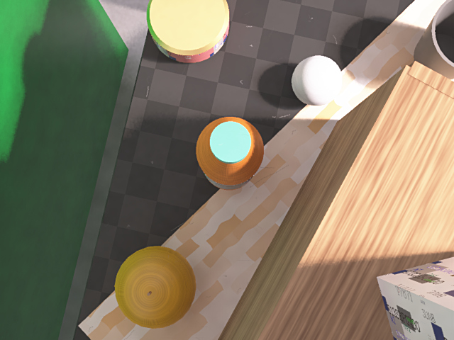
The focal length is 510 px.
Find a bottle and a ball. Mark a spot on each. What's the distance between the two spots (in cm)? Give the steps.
Bottle: at (230, 151), depth ≈ 36.9 cm
Ball: at (316, 81), depth ≈ 49.6 cm
Difference across the image ≈ 11.3 cm
Depth difference = 49.6 - 36.9 = 12.7 cm
Straight-line distance = √(difference across the image² + depth difference²) = √(11.3² + 12.7²) = 17.0 cm
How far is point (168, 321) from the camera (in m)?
0.47
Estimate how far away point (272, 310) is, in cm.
32.5
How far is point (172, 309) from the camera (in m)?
0.46
